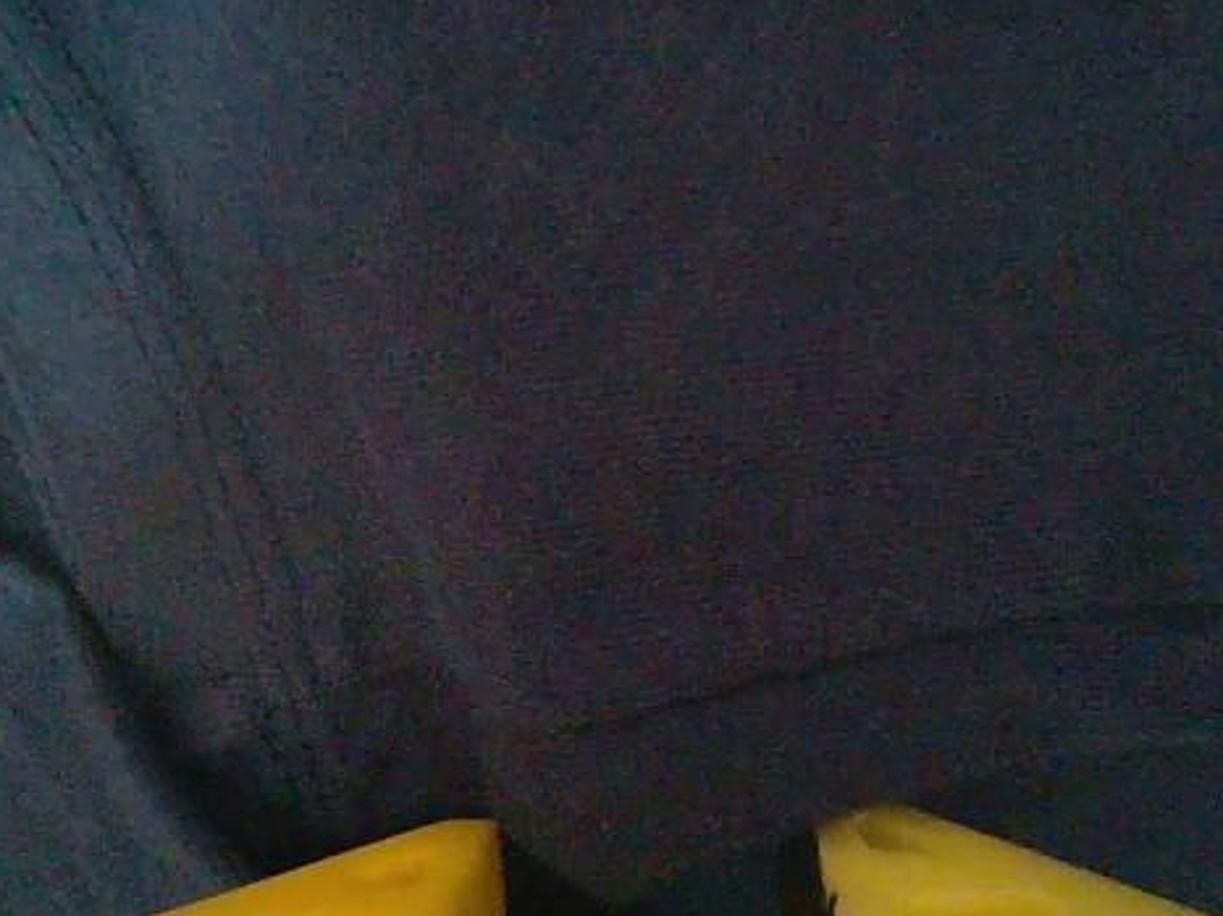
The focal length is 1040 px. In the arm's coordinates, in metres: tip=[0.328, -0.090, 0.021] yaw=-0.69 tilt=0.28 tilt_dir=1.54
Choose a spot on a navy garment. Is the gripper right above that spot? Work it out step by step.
Navy garment: pixel (675, 345)
Where the gripper would land: (638, 841)
Error right in the image ≈ 0.004 m
Error up in the image ≈ 0.044 m
Image right, in the arm's axes = (cos(yaw), sin(yaw)) = (cos(-0.69), sin(-0.69)) = (0.771, -0.637)
Image up, in the arm's axes = (-sin(yaw), cos(yaw)) = (0.637, 0.771)
Move = error right · image right + error up · image up = 0.004 · (0.771, -0.637) + 0.044 · (0.637, 0.771) = (0.031, 0.031) m
Goal = tip + move = (0.328, -0.090) + (0.031, 0.031) = (0.359, -0.059) m
Length of the move = √(0.031² + 0.031²) = 0.044 m
Lined up (within 0.02 m)? 0.044 ≥ 0.02, so no
